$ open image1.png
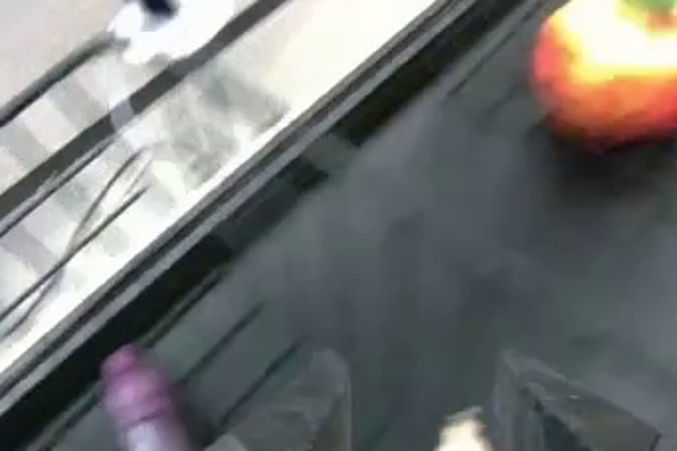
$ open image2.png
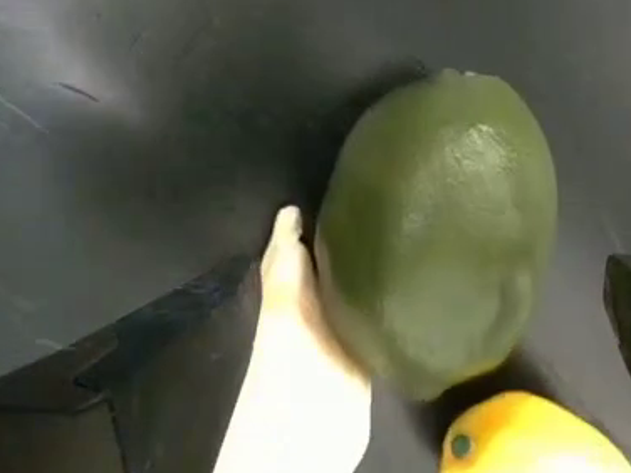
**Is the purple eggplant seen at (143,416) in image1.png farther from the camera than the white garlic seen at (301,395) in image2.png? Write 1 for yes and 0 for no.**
1

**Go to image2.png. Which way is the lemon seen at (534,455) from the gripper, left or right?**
Right

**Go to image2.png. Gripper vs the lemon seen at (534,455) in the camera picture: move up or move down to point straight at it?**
Down

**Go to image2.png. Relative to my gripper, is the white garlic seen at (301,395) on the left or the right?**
Left

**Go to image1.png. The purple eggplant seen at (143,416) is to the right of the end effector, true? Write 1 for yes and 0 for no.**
0

